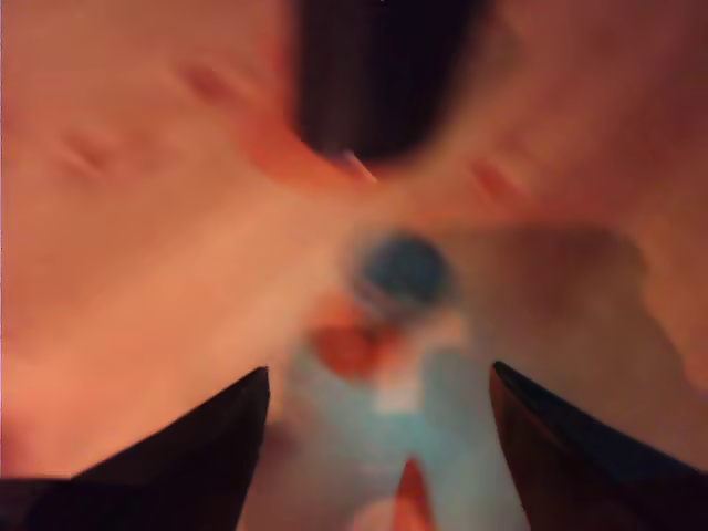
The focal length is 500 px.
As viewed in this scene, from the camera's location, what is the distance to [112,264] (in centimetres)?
19.9

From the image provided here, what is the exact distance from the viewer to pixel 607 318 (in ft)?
0.70

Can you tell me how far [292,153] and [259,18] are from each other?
10.8 cm

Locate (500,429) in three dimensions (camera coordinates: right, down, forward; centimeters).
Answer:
(3.6, 4.0, 12.2)

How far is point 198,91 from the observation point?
0.842ft

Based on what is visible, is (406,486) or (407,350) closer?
(406,486)

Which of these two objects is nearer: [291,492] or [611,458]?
[611,458]

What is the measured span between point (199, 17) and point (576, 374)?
0.27 metres

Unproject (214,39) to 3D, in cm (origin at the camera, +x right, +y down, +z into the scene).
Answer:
(-7.7, -12.6, 28.0)

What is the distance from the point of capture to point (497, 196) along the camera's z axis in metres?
0.24

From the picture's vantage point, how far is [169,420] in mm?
171

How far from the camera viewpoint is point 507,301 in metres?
0.21

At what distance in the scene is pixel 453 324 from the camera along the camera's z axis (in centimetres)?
20.2

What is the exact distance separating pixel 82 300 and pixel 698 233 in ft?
0.90

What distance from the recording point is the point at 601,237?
23.4cm

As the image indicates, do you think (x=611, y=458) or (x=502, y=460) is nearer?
(x=611, y=458)

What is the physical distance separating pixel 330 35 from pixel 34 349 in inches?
6.10

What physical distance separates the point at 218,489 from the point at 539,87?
27.2 centimetres

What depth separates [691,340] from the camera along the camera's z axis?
0.21m

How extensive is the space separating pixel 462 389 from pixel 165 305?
0.384 ft

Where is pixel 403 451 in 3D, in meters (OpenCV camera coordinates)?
(0.017, 0.064, 0.174)

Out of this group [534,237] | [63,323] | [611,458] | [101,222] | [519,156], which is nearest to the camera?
[611,458]

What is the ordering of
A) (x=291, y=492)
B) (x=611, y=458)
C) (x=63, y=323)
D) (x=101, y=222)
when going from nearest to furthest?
1. (x=611, y=458)
2. (x=291, y=492)
3. (x=63, y=323)
4. (x=101, y=222)
